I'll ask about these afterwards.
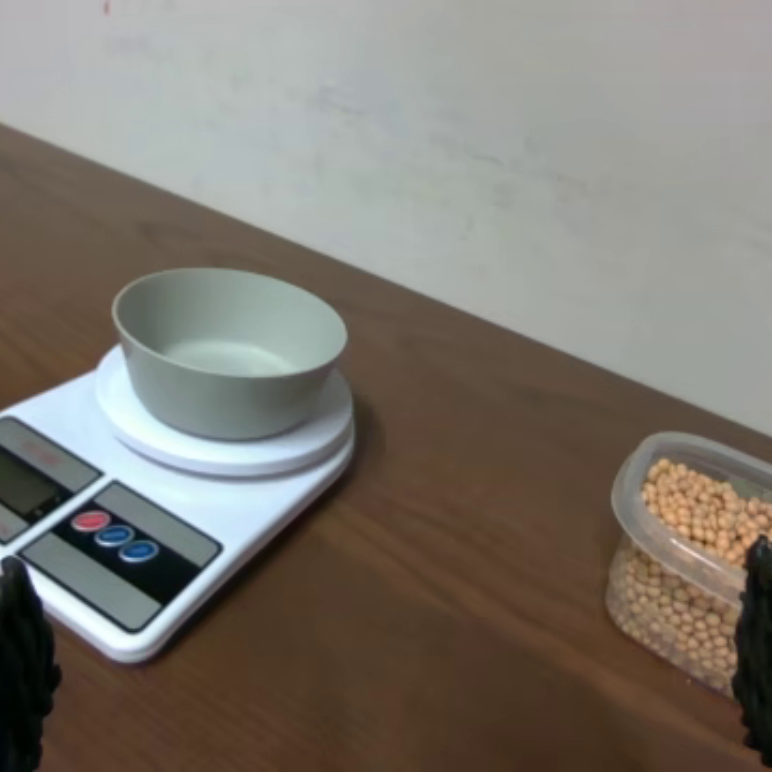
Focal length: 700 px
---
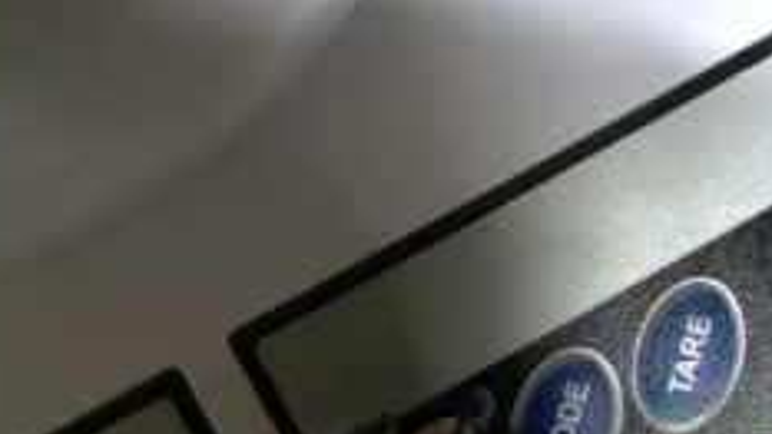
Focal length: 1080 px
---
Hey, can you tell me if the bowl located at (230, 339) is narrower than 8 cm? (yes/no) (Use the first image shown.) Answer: no
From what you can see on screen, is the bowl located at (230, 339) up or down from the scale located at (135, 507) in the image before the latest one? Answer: up
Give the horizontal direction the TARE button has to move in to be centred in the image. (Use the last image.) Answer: left
